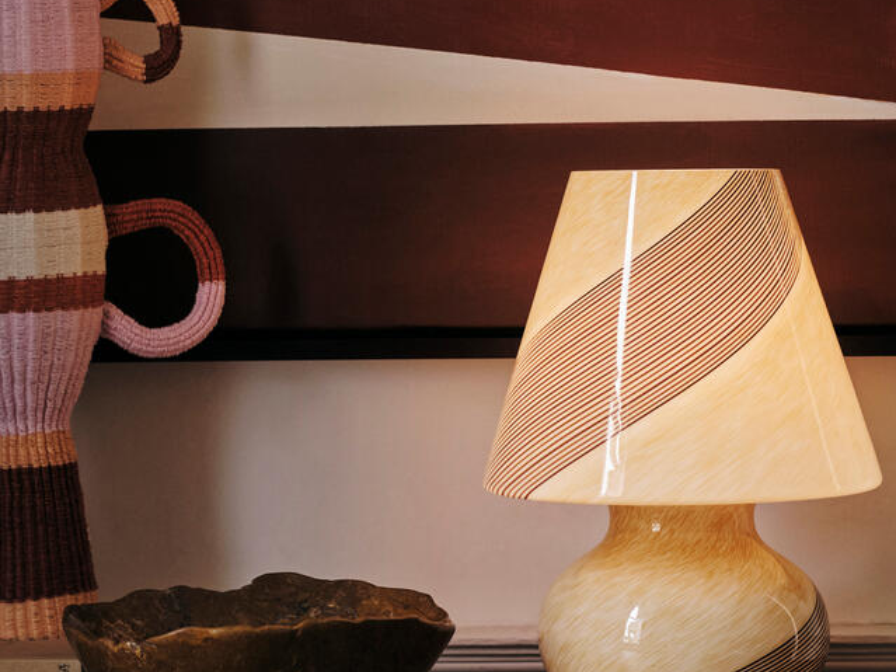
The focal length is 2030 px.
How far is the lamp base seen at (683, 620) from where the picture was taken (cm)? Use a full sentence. The range from the camera to the lamp base seen at (683, 620) is 152 cm.
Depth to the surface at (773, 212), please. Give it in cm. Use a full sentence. The surface at (773, 212) appears at a camera distance of 152 cm.
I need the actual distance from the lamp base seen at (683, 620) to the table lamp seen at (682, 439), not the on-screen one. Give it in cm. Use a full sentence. A string stretched from the lamp base seen at (683, 620) to the table lamp seen at (682, 439) would measure 15 cm.
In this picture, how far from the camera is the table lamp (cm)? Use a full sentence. From the viewpoint of this photo, the table lamp is 145 cm away.
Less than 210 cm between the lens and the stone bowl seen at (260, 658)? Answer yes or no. yes
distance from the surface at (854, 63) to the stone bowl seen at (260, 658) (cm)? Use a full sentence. The 3D distance between the surface at (854, 63) and the stone bowl seen at (260, 658) comes to 72 cm.
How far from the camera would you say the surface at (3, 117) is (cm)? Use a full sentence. The distance between the lens and the surface at (3, 117) is 164 cm.
